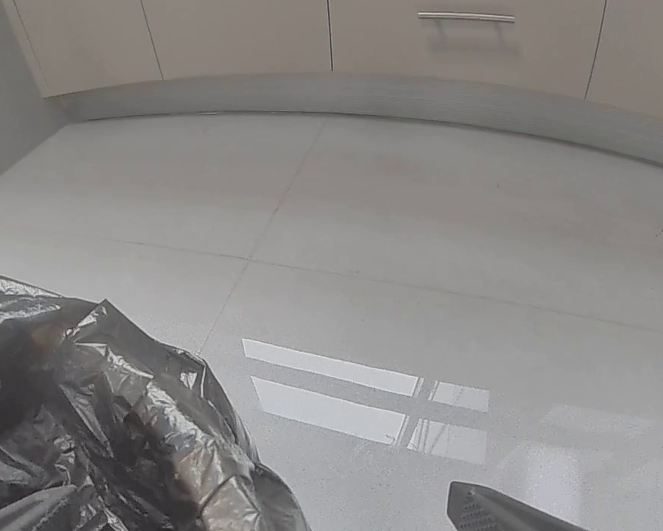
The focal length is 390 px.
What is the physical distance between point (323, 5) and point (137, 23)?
39.4cm

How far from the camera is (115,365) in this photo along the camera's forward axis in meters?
0.089

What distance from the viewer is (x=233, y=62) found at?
720 mm

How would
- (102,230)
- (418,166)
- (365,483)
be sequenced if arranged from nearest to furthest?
(365,483) < (102,230) < (418,166)

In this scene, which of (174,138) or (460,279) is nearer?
(460,279)

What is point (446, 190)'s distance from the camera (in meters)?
0.604

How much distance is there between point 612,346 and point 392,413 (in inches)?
10.55

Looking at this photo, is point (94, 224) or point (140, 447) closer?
point (140, 447)

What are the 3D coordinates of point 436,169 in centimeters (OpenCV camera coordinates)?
(17.7, -15.8, 64.9)

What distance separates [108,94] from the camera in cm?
86.3

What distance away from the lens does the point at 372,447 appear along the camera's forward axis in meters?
0.323

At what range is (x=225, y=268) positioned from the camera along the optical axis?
0.488 metres

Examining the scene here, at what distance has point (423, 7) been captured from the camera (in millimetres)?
585

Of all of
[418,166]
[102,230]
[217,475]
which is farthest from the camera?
[418,166]

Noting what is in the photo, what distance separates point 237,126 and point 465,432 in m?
0.730

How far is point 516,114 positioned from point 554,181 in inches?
6.79

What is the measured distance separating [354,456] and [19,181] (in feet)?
3.035

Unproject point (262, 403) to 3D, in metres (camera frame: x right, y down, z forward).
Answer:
(-0.063, 0.131, 0.353)

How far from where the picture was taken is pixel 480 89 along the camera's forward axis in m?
0.691

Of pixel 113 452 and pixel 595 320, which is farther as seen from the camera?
pixel 595 320

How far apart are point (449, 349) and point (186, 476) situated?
1.174 ft

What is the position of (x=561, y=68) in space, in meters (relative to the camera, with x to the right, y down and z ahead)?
(0.395, -0.329, 0.591)

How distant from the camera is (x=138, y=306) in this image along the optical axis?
441 millimetres
